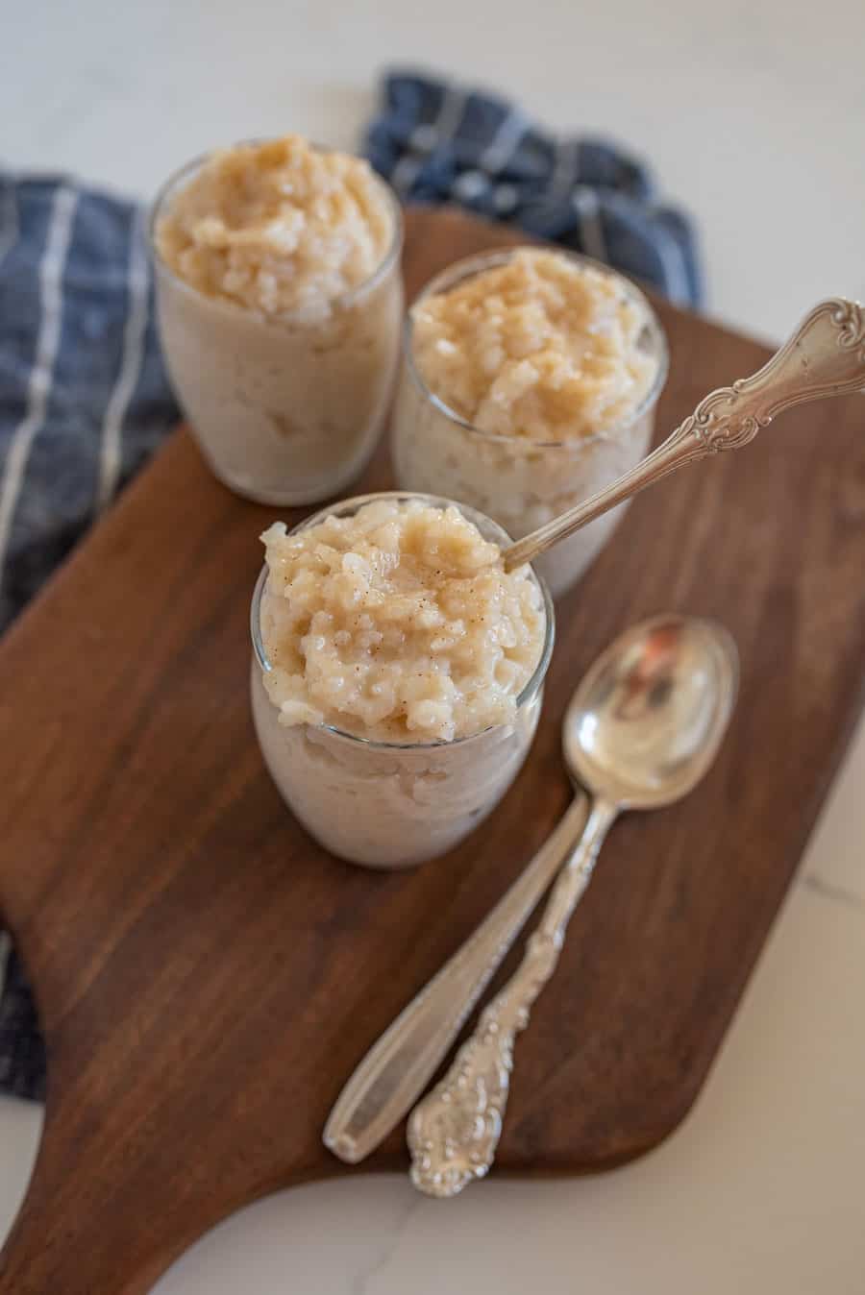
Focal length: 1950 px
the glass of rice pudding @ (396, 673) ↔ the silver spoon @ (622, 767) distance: 11.1 centimetres
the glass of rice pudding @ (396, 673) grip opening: 6.6 centimetres
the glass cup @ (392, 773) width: 6.5 centimetres
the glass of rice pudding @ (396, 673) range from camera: 43.3 centimetres
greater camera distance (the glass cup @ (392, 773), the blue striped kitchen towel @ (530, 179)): the blue striped kitchen towel
